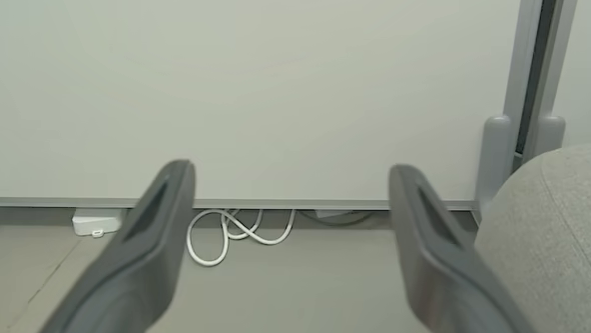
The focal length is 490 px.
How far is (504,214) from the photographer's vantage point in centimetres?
45.1

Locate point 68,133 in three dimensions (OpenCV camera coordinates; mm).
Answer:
(-391, -57, 838)

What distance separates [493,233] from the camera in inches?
18.17

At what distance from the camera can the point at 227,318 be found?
2.439ft

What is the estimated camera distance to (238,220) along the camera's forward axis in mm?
922

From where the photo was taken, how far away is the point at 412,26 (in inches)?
27.10

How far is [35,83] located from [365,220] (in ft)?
2.043

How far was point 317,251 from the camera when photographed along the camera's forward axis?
0.858 meters

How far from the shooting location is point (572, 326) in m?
0.312

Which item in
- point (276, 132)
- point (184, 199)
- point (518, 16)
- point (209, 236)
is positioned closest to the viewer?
point (184, 199)

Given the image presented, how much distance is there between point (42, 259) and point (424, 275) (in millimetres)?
947

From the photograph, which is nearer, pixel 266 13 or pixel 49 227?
pixel 266 13

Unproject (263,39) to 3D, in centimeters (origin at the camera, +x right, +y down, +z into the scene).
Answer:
(-4.8, -18.9, 72.0)

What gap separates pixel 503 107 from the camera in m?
0.737

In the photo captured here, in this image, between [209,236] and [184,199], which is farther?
[209,236]

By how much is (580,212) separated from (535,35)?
40.6 cm

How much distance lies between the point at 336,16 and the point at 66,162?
54.3 centimetres

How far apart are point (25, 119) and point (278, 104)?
1.448 feet

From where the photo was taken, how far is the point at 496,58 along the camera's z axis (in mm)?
701

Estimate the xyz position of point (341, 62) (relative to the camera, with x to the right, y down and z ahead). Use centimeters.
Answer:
(7.0, -15.6, 72.7)

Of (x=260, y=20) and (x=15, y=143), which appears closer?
(x=260, y=20)

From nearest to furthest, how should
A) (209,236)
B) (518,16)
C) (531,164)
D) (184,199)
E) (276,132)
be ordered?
(184,199)
(531,164)
(518,16)
(276,132)
(209,236)

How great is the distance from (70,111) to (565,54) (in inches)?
30.69
